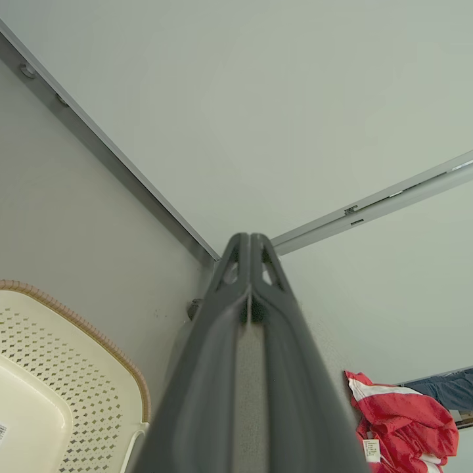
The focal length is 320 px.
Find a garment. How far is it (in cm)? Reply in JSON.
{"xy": [406, 421], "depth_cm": 53.0}
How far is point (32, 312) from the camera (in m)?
0.398
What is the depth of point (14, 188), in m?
0.574
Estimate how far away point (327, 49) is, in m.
0.610
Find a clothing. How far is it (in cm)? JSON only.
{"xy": [468, 389], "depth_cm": 219.6}
